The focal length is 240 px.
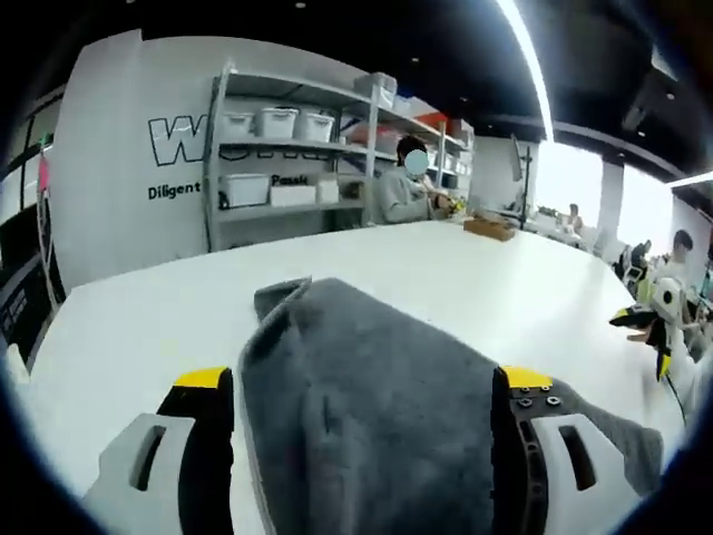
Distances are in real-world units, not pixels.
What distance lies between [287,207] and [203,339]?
68.96 inches

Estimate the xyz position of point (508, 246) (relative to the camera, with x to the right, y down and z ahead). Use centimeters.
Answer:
(67.5, -9.3, 92.6)

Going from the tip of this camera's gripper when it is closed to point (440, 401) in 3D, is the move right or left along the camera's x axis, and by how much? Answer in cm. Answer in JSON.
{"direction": "right", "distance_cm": 8.3}

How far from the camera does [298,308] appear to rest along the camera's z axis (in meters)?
0.348

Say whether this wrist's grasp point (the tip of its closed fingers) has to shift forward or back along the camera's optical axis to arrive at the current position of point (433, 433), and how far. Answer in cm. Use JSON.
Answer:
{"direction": "forward", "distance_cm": 4.1}

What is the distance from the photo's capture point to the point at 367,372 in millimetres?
238

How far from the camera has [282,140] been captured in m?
1.545

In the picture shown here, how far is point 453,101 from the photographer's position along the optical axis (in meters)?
3.297

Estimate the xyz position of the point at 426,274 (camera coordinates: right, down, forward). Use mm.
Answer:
(155, 18, 546)

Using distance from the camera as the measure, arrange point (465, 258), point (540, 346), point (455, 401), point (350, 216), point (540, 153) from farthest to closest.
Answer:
point (540, 153) → point (350, 216) → point (465, 258) → point (540, 346) → point (455, 401)

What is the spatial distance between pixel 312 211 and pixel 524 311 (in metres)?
2.541

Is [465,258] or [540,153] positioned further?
[540,153]

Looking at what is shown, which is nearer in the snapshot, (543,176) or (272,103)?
(272,103)

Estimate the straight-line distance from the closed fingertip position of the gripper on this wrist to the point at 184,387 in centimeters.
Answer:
9.2

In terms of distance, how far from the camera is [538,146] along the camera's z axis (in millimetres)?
3912

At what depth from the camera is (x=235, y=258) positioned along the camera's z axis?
0.563 m

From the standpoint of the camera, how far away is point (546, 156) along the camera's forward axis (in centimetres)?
383.7

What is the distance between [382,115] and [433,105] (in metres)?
2.123

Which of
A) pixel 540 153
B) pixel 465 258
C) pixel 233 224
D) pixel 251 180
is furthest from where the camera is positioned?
pixel 540 153

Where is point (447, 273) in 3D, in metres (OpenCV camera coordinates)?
(0.216, 0.016, 0.563)

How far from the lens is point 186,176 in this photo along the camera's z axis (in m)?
1.585

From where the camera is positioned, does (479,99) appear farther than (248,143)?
Yes

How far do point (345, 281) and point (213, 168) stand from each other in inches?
56.67

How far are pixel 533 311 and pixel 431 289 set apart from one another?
234 millimetres

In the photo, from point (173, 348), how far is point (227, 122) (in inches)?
71.20

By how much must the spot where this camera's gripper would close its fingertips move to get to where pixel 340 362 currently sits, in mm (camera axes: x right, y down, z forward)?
(-21, 57, 126)

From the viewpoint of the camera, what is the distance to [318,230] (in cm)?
278.6
